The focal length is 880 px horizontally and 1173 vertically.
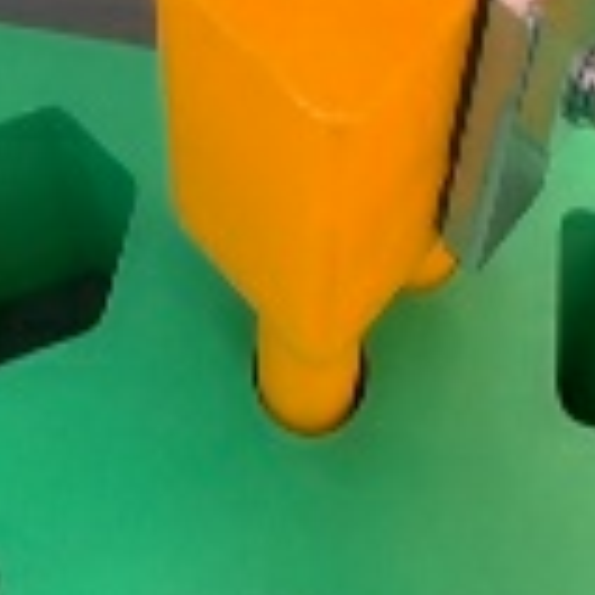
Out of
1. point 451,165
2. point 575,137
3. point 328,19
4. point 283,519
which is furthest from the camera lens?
point 575,137

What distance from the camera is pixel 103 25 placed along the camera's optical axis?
283 mm

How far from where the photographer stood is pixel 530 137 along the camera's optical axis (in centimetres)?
11.9

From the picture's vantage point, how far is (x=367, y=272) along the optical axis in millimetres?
126

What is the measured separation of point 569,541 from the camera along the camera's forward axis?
0.507ft

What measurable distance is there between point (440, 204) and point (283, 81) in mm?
42

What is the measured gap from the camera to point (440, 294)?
17.6cm

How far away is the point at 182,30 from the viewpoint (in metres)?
0.11

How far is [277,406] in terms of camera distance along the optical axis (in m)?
0.16

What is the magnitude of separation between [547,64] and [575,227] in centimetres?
8.3

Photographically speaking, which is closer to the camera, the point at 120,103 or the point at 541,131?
the point at 541,131

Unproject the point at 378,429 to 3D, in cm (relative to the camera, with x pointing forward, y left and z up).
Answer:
(16.4, -1.5, -1.8)

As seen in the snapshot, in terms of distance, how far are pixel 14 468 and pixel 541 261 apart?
0.351 ft

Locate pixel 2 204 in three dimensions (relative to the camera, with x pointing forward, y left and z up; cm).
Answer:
(21.0, 7.1, 1.7)

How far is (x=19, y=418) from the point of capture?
16.5cm

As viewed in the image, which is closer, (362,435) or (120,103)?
(362,435)

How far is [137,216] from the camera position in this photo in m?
0.18

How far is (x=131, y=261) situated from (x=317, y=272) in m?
0.07

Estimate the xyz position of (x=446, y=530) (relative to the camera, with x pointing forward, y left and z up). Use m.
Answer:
(0.155, -0.026, -0.030)

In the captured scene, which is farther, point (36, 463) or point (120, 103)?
point (120, 103)

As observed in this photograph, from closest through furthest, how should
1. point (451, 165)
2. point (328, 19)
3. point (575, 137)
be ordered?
point (328, 19), point (451, 165), point (575, 137)

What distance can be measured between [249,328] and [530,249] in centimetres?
5.9
